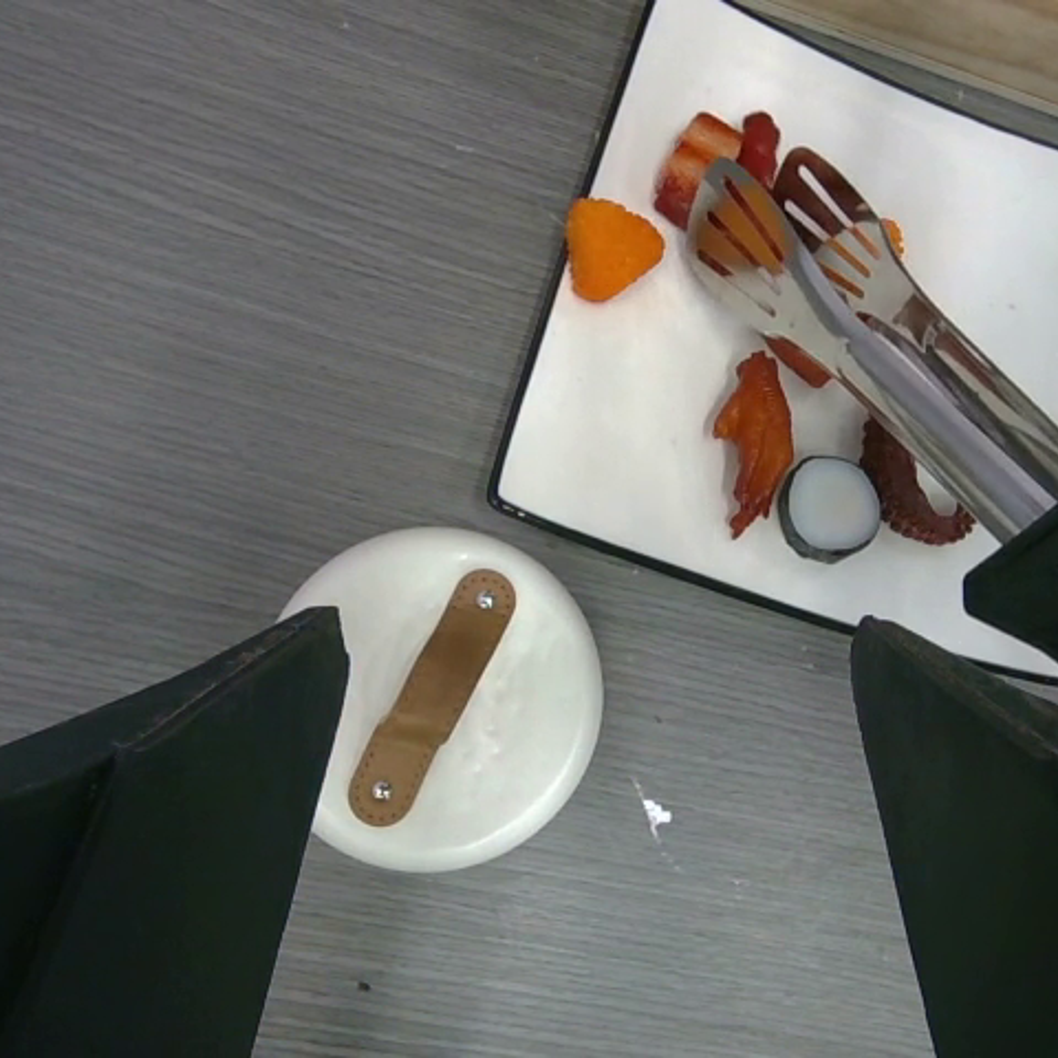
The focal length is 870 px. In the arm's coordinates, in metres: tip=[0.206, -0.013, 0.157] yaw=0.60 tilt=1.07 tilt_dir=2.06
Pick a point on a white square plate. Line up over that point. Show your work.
White square plate: pixel (1006, 241)
Where the gripper would land: (519, 655)
Error right in the picture ~ 0.188 m
Error up in the picture ~ 0.167 m
Picture right, in the arm's axes = (cos(yaw), sin(yaw)) = (cos(0.60), sin(0.60)) = (0.825, 0.565)
Picture up, in the arm's axes = (-sin(yaw), cos(yaw)) = (-0.565, 0.825)
Move = error right * picture right + error up * picture up = 0.188 * (0.825, 0.565) + 0.167 * (-0.565, 0.825) = (0.061, 0.244) m
New position = tip + move = (0.206, -0.013) + (0.061, 0.244) = (0.267, 0.231) m
Distance to move = sqrt(0.061**2 + 0.244**2) = 0.252 m
Lined up already (within 0.02 m)? 0.252 >= 0.02, so no
